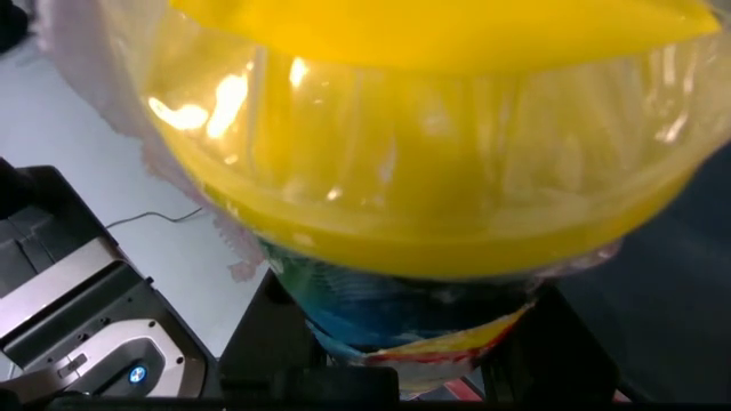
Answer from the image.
Operator: Which is the more distant of the surface at (x=99, y=323) and the surface at (x=683, y=227)?
Robot: The surface at (x=99, y=323) is more distant.
Operator: Checking: how far is the surface at (x=104, y=200) from my camera right now? Measure in mm.
Robot: The depth is 1564 millimetres.
Operator: How much depth separates the surface at (x=689, y=313) from the surface at (x=96, y=183)? Measure in mm.
Robot: The gap is 1373 millimetres.
Operator: How far away does the surface at (x=75, y=288) sit from the point where this was shot? Measure in mm.
Robot: The depth is 448 millimetres.
Operator: Find the depth of the surface at (x=149, y=323). Measure in mm.
Robot: It's 424 millimetres away.
